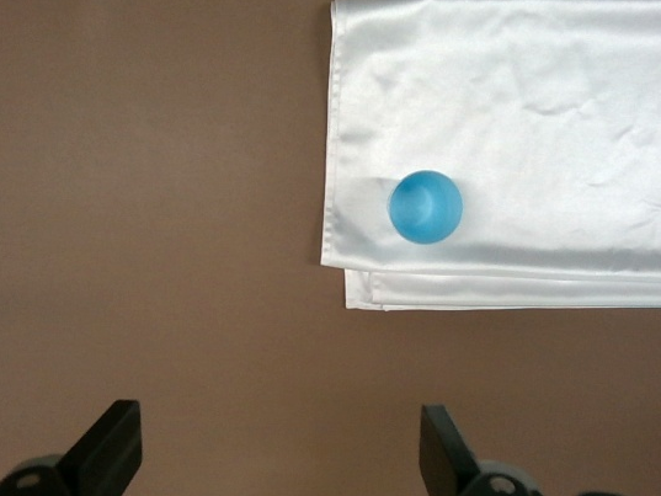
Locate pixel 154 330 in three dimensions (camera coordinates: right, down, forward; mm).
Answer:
(-219, 103, 584)

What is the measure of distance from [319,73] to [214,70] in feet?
0.402

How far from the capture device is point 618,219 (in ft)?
1.876

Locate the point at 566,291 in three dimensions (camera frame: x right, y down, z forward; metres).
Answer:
(0.281, 0.051, 0.577)

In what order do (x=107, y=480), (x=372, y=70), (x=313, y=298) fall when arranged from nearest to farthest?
(x=107, y=480)
(x=372, y=70)
(x=313, y=298)

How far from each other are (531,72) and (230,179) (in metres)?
0.370

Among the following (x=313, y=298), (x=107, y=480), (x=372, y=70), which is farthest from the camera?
(x=313, y=298)

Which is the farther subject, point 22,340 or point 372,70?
point 22,340

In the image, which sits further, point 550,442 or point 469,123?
point 550,442

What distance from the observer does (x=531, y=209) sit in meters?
0.570

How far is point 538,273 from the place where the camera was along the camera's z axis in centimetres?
57.3

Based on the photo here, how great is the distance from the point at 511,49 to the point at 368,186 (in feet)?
0.734

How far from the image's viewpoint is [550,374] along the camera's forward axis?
0.597m

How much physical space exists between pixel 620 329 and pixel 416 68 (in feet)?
1.312

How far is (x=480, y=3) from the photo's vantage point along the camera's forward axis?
53.7 cm

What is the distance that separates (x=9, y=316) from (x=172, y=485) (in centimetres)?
30.0

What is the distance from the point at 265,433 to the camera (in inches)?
23.69

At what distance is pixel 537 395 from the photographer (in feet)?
1.969

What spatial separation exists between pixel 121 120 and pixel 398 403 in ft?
1.583

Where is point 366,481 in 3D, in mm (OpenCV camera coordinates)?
(45, 300, 611)

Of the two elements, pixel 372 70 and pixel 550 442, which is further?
pixel 550 442

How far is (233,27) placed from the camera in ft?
1.790

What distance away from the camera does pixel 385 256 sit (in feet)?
1.859
